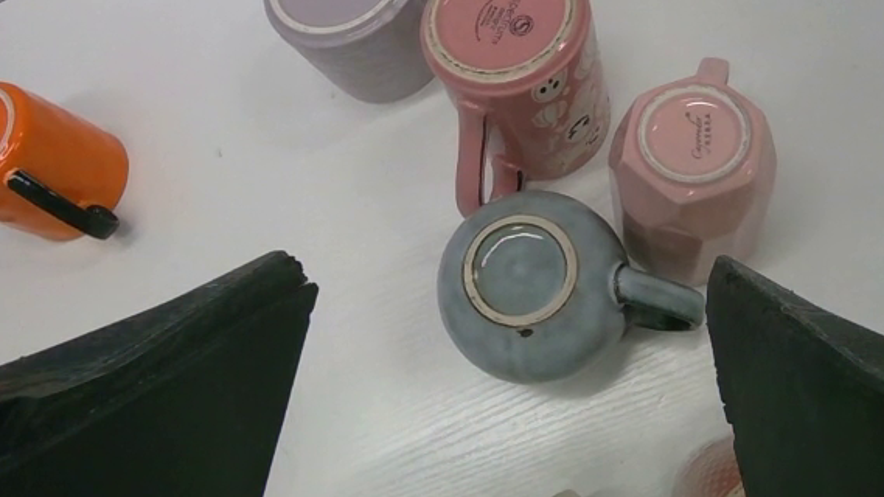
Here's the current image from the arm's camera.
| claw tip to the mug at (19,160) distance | 39.9 cm |
